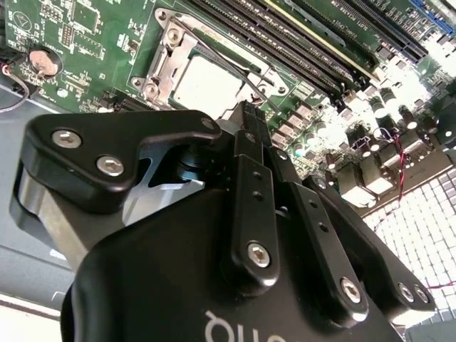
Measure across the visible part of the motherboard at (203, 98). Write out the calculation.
True size ~ 31.1 cm
Edge pixels: (45, 98), (441, 98)
Size in the image = 441 - 45 = 396 px
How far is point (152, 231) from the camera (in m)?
0.069
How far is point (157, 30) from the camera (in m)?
0.188
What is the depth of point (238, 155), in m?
0.109
